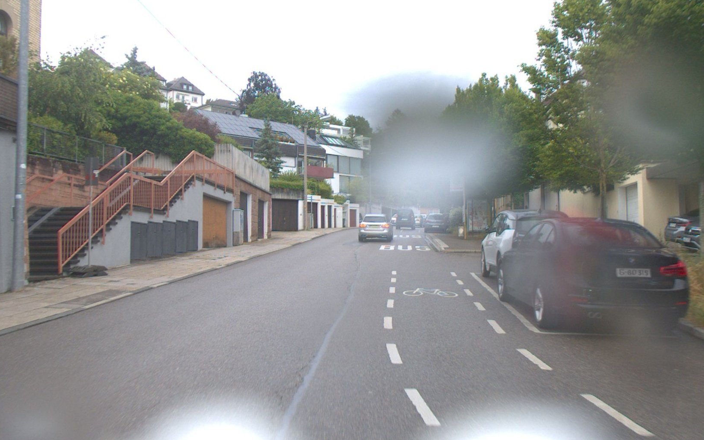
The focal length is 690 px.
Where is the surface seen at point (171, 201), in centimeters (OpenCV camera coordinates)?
(-598, -60, 2308)

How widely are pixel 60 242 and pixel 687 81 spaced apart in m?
13.0

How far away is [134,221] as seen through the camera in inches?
777

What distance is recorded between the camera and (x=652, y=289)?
7.91 metres

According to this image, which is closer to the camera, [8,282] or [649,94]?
[649,94]

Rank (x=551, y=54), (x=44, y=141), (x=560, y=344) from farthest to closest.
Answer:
(x=44, y=141)
(x=551, y=54)
(x=560, y=344)

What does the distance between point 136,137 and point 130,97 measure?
70.9 inches

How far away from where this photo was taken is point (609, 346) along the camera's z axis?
8088mm

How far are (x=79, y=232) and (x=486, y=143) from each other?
2044 cm

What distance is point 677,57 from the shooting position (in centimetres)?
1156

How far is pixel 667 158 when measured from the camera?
11380 millimetres

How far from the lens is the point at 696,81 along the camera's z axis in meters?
10.4

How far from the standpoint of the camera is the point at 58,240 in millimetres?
17353

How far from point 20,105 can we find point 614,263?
11621mm

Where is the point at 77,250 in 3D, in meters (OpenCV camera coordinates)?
(-6.50, 0.70, 16.52)

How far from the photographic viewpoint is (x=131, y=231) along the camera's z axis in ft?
64.4

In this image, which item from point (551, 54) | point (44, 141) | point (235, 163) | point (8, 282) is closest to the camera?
point (8, 282)

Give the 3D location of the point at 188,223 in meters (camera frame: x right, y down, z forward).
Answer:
(-6.15, 0.14, 26.12)

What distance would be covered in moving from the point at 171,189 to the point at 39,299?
1081cm

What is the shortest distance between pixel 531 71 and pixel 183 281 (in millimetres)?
10249

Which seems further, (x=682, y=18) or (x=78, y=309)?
(x=78, y=309)

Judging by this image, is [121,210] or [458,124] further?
[458,124]

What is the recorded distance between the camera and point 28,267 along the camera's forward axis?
563 inches
